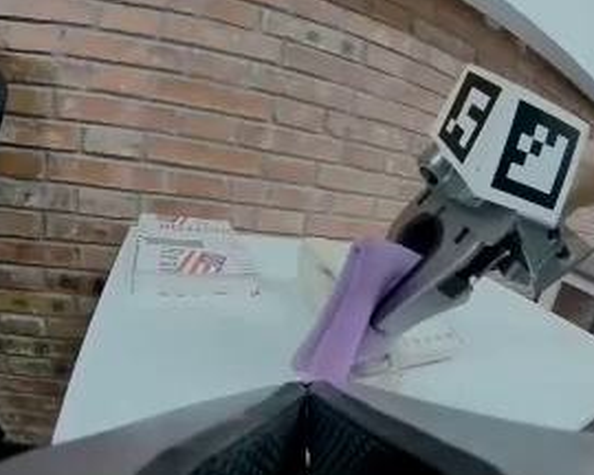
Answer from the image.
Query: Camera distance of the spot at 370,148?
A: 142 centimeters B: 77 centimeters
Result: B: 77 centimeters
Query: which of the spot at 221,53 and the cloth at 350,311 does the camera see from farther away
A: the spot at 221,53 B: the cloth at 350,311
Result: A: the spot at 221,53
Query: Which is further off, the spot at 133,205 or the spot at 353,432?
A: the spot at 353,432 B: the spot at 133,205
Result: B: the spot at 133,205
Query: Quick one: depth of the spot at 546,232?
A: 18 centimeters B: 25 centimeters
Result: A: 18 centimeters
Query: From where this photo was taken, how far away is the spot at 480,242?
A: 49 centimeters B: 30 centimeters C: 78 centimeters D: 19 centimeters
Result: D: 19 centimeters
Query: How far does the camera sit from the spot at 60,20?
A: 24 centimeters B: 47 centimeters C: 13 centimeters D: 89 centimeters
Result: B: 47 centimeters
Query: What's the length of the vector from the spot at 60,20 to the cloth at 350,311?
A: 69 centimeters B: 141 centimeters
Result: A: 69 centimeters
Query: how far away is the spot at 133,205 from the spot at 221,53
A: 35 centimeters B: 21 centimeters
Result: A: 35 centimeters
